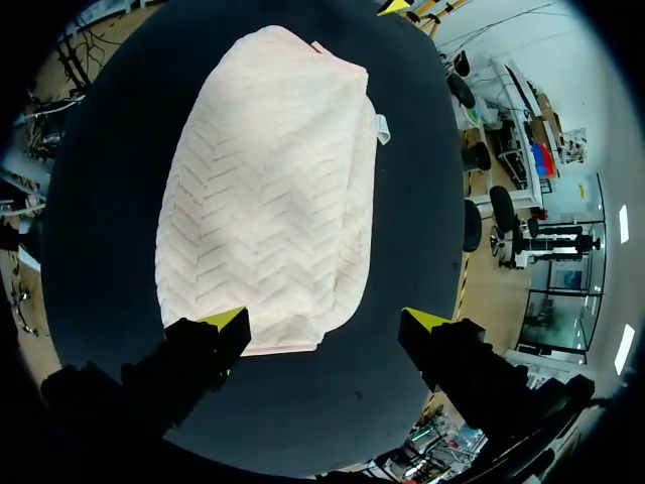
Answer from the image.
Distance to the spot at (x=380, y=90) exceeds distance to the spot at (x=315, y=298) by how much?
61 millimetres.
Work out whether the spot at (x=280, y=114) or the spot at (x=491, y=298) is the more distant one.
The spot at (x=491, y=298).
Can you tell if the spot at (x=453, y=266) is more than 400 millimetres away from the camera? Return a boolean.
False
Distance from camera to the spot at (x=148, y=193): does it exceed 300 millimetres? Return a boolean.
False
